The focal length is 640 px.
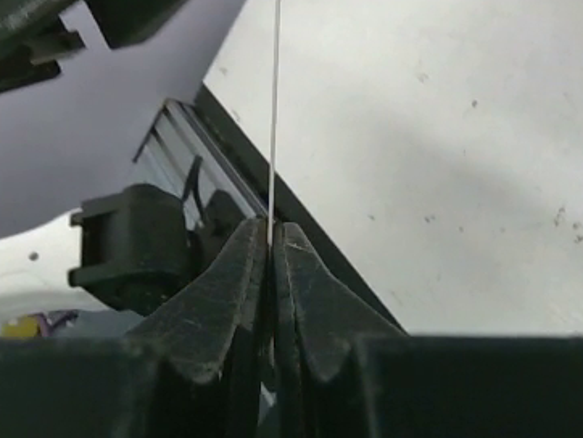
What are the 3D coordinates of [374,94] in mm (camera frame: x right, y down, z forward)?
(64, -96, 482)

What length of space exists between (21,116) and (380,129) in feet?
1.388

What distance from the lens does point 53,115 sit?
69.9 cm

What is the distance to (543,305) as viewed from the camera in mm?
348

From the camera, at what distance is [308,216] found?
0.513 m

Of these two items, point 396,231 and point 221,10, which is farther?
point 221,10

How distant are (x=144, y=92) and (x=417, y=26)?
377 millimetres

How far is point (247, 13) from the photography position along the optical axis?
0.656 meters

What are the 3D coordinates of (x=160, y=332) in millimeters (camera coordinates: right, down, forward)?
(-17, 14, 83)

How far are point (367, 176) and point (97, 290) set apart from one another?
0.209m

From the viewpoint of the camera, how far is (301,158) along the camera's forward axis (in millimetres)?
534

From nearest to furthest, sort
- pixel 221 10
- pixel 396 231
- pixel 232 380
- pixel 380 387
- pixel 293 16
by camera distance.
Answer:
pixel 380 387 < pixel 232 380 < pixel 396 231 < pixel 293 16 < pixel 221 10

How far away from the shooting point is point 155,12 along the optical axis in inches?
9.02

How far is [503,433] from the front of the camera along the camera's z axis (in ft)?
0.105

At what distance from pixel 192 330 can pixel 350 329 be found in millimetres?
21

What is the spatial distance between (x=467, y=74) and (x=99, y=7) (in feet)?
0.861

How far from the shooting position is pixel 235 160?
2.045ft

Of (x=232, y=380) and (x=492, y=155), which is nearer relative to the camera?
(x=232, y=380)

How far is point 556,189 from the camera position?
1.163 feet

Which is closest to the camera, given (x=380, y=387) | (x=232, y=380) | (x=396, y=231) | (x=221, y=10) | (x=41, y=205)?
(x=380, y=387)

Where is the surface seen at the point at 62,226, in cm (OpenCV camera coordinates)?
(-16.7, 0.5, 46.0)

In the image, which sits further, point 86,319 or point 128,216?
point 86,319

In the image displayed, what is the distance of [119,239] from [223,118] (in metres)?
0.243
